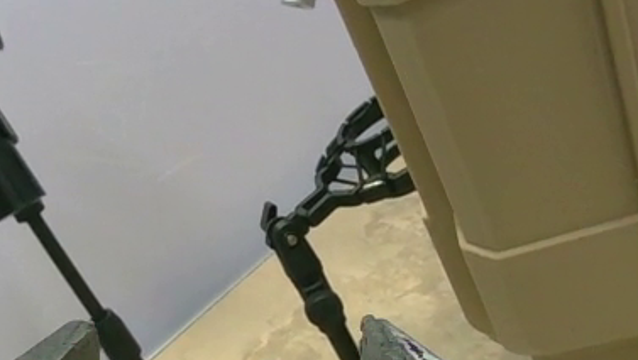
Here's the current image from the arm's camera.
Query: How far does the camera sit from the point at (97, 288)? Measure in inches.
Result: I'd estimate 29.5 in.
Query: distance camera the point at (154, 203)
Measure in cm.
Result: About 78.6 cm from the camera.
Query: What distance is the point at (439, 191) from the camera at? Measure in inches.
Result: Looks like 9.9 in.
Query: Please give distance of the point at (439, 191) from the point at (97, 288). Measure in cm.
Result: Looks like 58.0 cm.
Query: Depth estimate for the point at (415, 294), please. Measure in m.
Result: Depth: 0.643 m.
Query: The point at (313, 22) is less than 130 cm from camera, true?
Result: Yes
